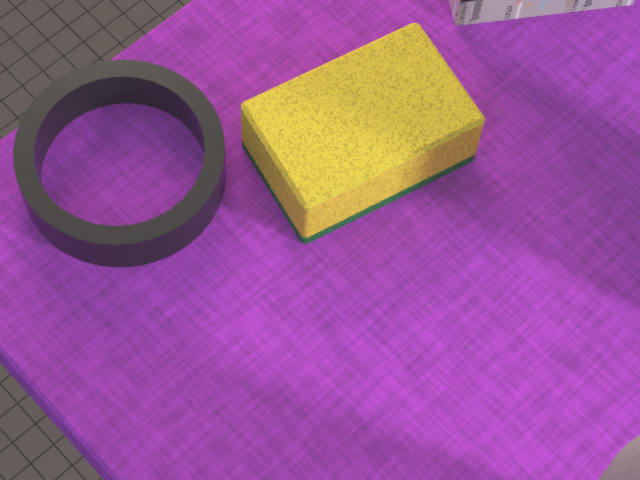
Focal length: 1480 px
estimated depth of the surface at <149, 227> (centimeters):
64.7
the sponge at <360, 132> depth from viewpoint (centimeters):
65.4
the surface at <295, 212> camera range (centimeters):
65.5
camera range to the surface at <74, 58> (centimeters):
169.2
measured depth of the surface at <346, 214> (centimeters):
66.6
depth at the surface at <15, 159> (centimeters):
65.9
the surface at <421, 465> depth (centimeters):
63.0
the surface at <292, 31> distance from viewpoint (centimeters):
72.1
